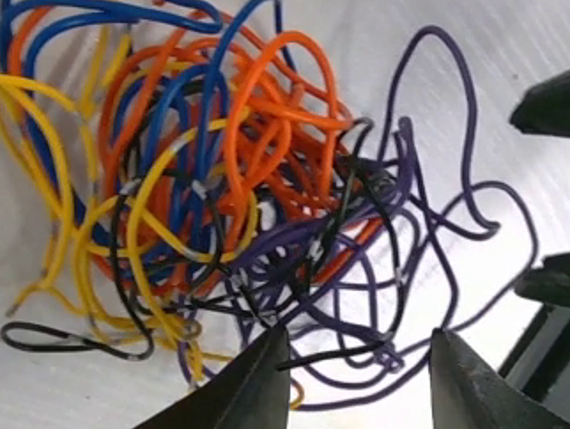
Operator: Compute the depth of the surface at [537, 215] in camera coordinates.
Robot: 236 mm
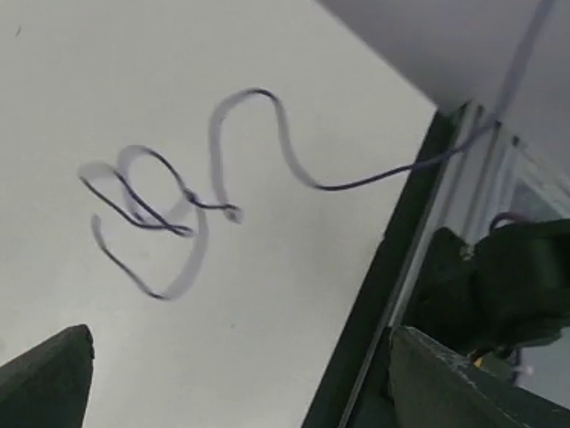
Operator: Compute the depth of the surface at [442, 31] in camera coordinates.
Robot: 730 mm
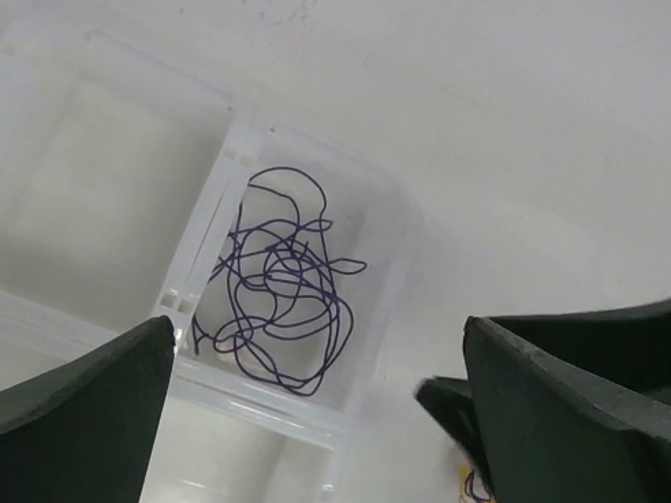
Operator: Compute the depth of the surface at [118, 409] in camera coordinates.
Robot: 108 mm
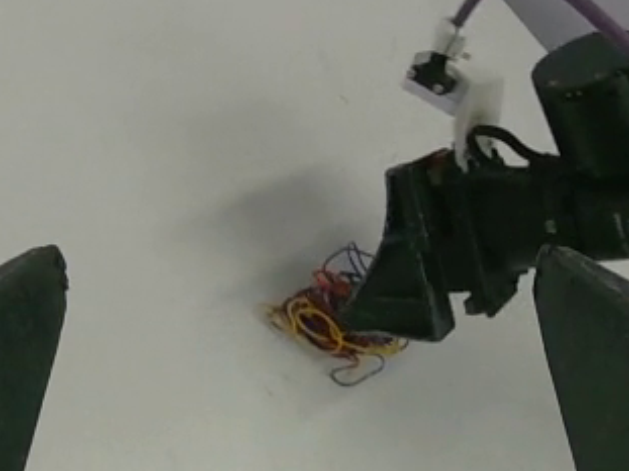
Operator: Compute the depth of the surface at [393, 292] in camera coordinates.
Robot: 465 mm
